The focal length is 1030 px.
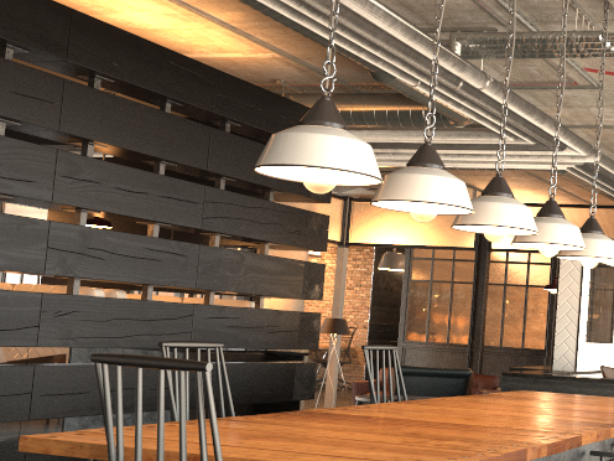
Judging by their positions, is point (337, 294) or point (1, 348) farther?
point (337, 294)

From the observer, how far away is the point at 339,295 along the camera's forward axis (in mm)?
13656

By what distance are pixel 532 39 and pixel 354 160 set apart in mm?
3430

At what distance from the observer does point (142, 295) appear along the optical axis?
23.1 ft

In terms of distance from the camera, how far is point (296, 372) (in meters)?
8.20

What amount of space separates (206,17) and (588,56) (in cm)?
261

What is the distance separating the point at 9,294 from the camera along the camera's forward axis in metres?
6.01

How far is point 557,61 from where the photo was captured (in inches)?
287

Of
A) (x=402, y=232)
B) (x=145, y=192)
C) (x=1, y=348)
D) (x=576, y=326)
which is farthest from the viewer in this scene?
(x=402, y=232)

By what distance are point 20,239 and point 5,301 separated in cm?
33

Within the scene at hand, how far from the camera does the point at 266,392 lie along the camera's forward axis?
7.89 m

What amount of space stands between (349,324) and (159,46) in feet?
41.3

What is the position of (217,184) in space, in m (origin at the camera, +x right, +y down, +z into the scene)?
(-0.56, -0.31, 7.61)

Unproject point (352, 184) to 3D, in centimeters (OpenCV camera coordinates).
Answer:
(14, -14, 328)

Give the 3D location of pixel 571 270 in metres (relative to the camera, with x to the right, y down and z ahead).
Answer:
(2.28, 0.35, 8.98)

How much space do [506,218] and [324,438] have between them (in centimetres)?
131

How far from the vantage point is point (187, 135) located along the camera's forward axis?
711 centimetres

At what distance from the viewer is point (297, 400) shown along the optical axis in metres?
8.33

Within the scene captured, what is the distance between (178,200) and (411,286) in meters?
7.66

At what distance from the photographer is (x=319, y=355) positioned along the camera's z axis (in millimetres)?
19322

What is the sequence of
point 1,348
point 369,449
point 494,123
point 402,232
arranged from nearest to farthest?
1. point 369,449
2. point 1,348
3. point 494,123
4. point 402,232

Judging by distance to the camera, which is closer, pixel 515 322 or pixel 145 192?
pixel 145 192

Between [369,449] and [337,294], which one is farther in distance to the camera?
[337,294]
